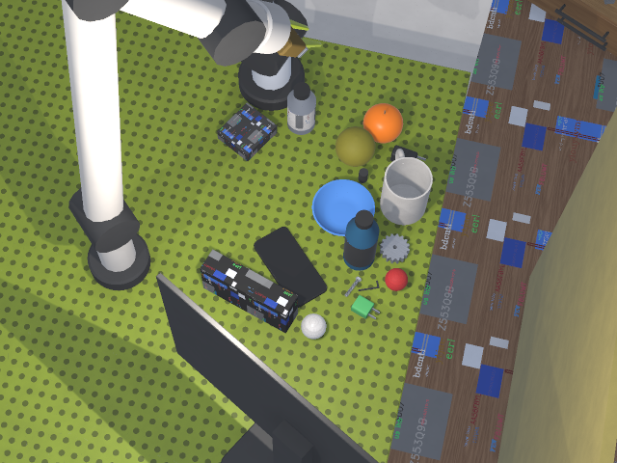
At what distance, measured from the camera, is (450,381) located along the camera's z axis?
279.2 centimetres

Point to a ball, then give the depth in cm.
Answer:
[396,279], 191.3 cm

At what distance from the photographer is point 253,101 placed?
2.08 m

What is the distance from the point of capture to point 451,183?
302.4 cm

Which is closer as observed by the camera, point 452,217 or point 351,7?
point 351,7

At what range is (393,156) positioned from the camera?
6.662 ft

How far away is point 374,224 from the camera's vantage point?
185.8 centimetres

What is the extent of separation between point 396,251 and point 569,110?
135.1 cm

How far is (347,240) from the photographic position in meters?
1.88

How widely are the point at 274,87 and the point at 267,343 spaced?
48.4 cm

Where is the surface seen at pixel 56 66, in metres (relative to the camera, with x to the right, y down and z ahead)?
(-0.479, -0.314, 2.126)

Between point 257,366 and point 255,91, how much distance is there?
2.493 ft

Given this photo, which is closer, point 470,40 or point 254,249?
point 254,249

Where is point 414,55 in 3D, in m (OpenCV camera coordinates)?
(0.224, -0.373, 2.376)

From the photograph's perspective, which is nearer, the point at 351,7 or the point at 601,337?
the point at 601,337

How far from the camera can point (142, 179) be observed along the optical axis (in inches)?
79.84

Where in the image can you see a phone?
[290, 265]

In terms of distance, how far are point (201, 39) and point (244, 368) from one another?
0.44m

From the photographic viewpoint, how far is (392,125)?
2015 mm
